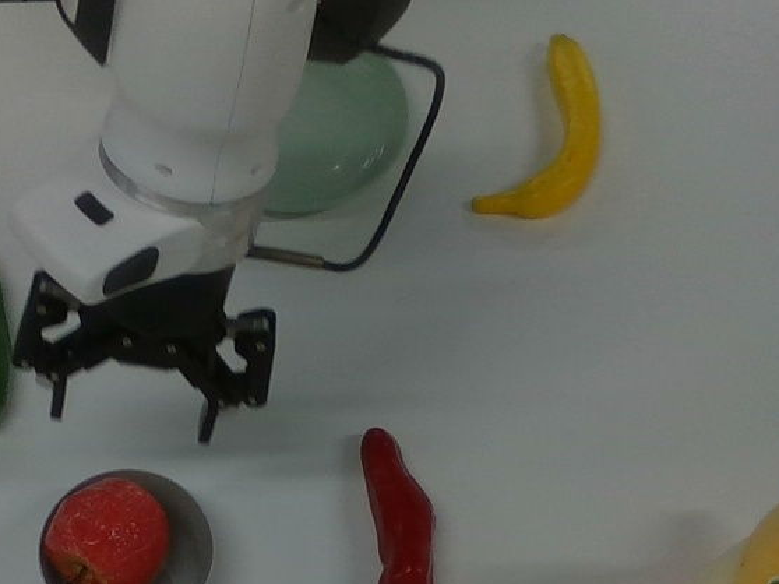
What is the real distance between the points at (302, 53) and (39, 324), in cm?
23.2
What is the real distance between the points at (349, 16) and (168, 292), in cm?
16.3
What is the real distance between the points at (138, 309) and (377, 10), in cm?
19.1
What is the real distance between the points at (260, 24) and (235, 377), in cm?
26.8
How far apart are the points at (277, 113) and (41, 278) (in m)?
0.193
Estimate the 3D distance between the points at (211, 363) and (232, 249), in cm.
12.1
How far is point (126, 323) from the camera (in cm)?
66.1
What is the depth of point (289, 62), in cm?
53.6
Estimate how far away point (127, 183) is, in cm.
58.5
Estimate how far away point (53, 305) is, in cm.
69.4
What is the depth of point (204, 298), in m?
0.649
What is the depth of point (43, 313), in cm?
68.9
